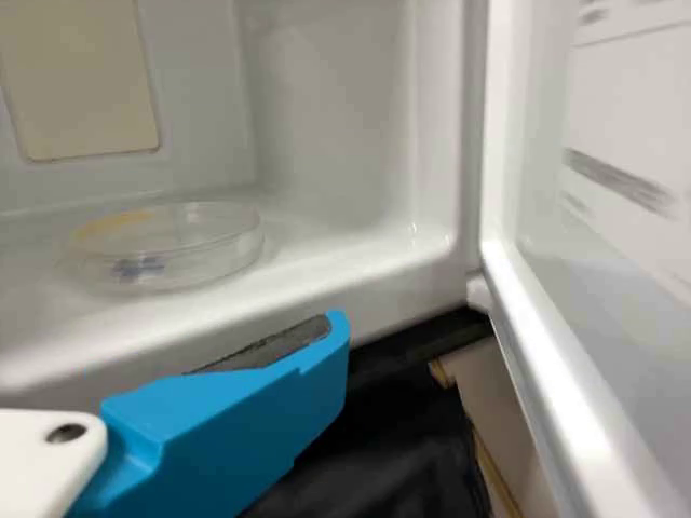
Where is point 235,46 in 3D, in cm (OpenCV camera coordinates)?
(-9.6, -18.6, 43.0)

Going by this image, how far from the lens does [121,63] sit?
0.401 metres

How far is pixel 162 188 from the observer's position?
450mm

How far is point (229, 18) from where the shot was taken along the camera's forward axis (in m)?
0.421

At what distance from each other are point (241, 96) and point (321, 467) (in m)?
0.335

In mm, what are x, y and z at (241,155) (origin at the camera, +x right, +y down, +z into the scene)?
(-99, -98, 464)

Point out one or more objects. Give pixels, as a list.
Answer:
- petri dish (173,245)

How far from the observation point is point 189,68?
0.422 meters

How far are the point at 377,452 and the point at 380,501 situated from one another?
0.082 ft

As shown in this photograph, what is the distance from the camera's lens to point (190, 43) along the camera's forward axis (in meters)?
0.415

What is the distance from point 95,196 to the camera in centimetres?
43.3

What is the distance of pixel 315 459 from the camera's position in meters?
0.242

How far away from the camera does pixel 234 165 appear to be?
1.527 feet

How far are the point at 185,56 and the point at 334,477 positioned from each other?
14.06 inches
